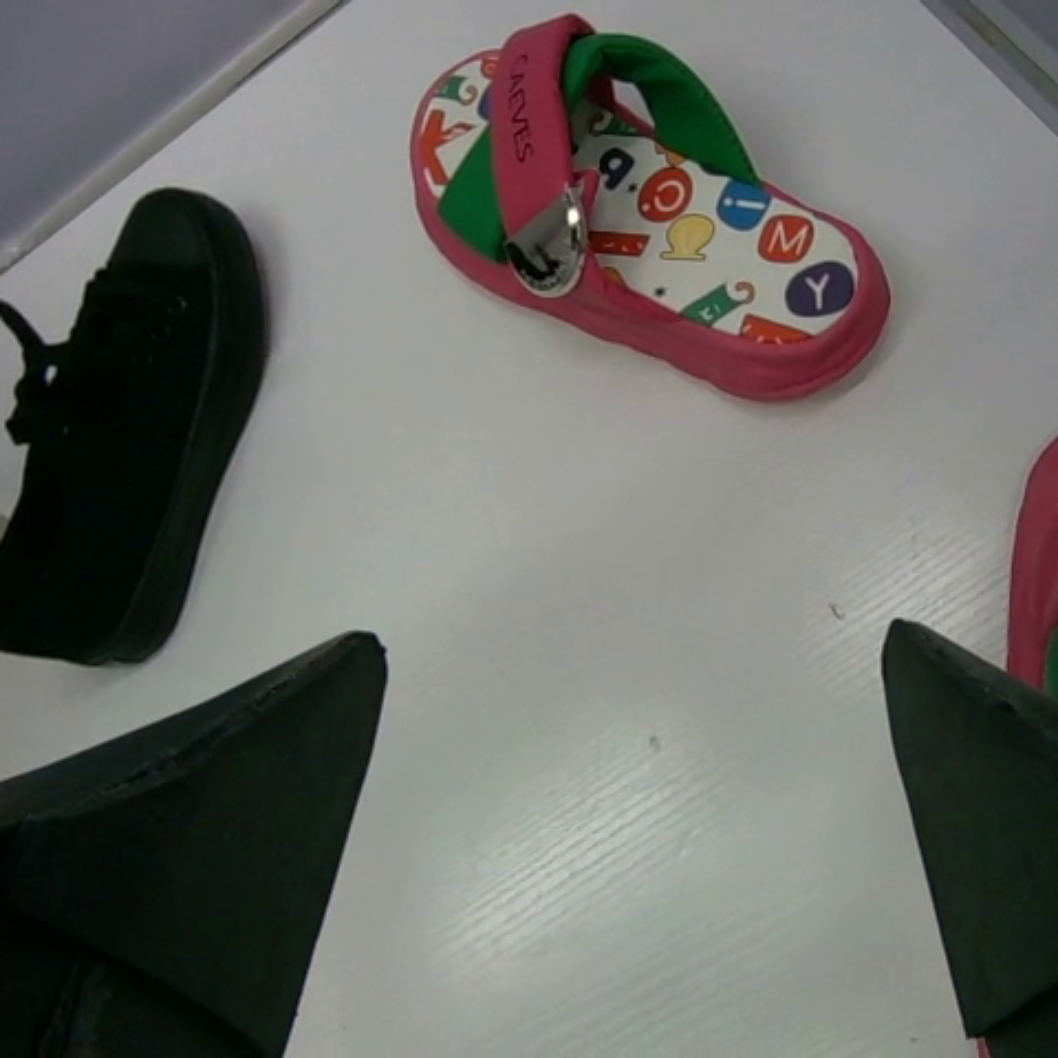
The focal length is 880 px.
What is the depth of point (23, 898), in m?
0.066
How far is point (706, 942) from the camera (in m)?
0.334
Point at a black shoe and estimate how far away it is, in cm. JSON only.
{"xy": [131, 417], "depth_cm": 41.2}
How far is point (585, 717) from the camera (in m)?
0.367
